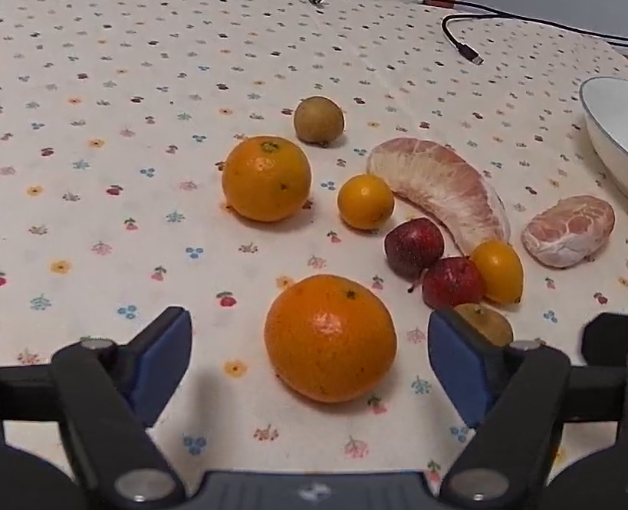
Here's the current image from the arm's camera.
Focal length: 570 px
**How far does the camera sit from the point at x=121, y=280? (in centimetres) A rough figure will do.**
It's about 21 centimetres away.

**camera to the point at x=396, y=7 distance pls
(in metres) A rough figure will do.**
0.55 metres from the camera.

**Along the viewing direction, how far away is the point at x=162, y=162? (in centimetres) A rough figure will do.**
The depth is 27 centimetres.

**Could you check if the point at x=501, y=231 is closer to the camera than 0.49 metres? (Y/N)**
Y

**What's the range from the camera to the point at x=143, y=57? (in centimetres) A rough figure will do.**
Depth: 36 centimetres.

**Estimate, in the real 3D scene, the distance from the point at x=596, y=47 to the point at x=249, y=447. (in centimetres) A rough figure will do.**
Around 66 centimetres, point to point.

